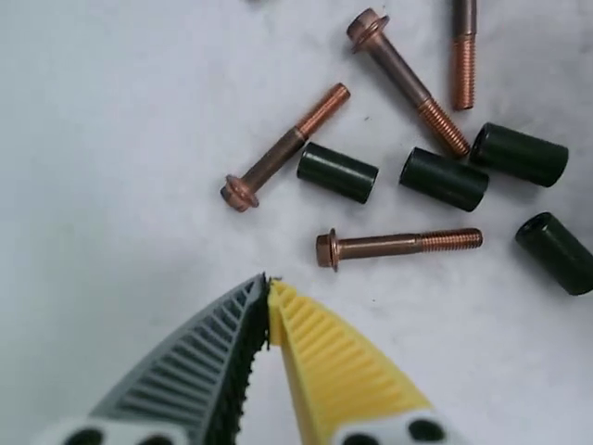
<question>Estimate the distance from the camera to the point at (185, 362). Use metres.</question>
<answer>0.092 metres</answer>
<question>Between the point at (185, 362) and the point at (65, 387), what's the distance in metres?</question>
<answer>0.197 metres</answer>
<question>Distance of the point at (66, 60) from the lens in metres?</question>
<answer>0.212 metres</answer>
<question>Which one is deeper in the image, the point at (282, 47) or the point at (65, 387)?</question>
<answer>The point at (65, 387)</answer>
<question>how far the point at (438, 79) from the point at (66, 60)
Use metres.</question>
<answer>0.182 metres</answer>
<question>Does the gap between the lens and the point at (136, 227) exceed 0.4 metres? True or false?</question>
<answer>False</answer>
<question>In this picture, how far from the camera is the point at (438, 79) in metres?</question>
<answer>0.186 metres</answer>
